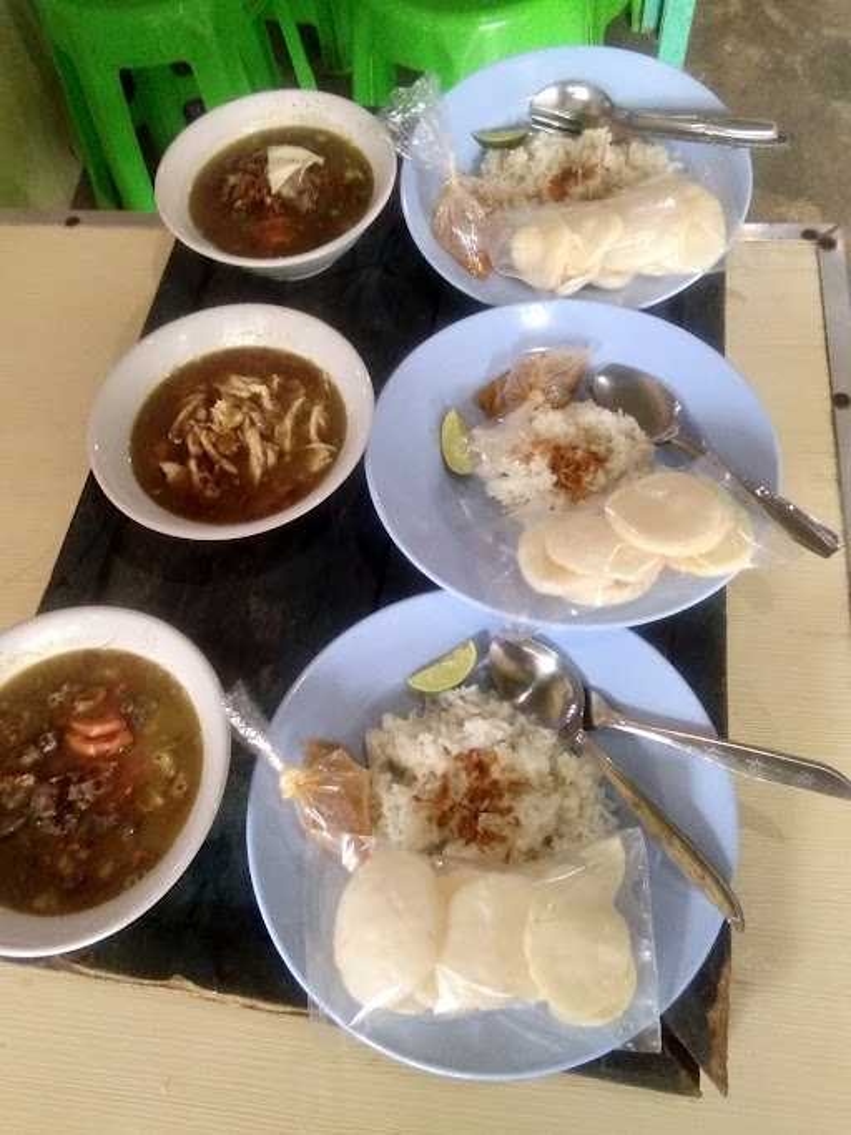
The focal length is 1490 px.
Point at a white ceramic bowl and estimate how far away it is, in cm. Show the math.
Pixel: (198, 344)
Endpoints: (88, 454), (358, 354)
Apparent span = sqrt((358 - 88)^2 + (454 - 354)^2) = 288 px
Real span: about 16.1 cm
Distance = focal length * real span / apparent span = 1490 * 16.1 / 288 = 83.3 cm
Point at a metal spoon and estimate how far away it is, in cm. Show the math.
Pixel: (565, 713)
Endpoints: (499, 640), (742, 929)
Apparent span = sqrt((742 - 499)^2 + (929 - 640)^2) = 378 px
Real span: about 18.3 cm
Distance = focal length * real span / apparent span = 1490 * 18.3 / 378 = 72.1 cm
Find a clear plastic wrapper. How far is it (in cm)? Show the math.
Pixel: (487, 944)
Endpoints: (304, 931), (654, 951)
Apparent span = sqrt((654 - 304)^2 + (951 - 931)^2) = 351 px
Real span: about 14.9 cm
Distance = focal length * real span / apparent span = 1490 * 14.9 / 351 = 63.3 cm
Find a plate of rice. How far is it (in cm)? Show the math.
Pixel: (517, 835)
Endpoints: (291, 692), (707, 951)
Apparent span = sqrt((707 - 291)^2 + (951 - 692)^2) = 490 px
Real span: about 23.1 cm
Distance = focal length * real span / apparent span = 1490 * 23.1 / 490 = 70.2 cm
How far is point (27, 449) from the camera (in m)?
0.908
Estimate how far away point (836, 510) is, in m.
0.831
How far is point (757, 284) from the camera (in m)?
0.914
